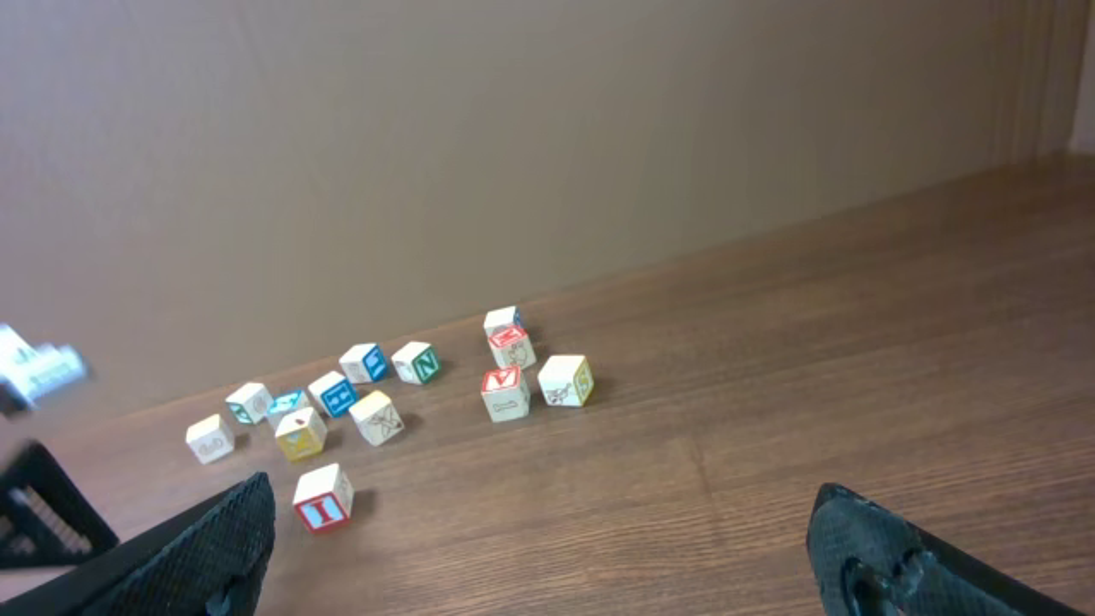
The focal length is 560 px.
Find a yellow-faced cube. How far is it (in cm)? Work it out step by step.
Position in the image: (301, 430)
Endpoints: (291, 414), (311, 454)
Size in the image = sqrt((311 - 291)**2 + (454 - 414)**2) = 45 px
True size ~ 3.9 cm
Depth = focal length * true size / size in the image = 560 * 3.9 / 45 = 48.5 cm
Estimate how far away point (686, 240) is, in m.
0.62
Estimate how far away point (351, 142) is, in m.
0.56
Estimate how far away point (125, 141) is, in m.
0.55
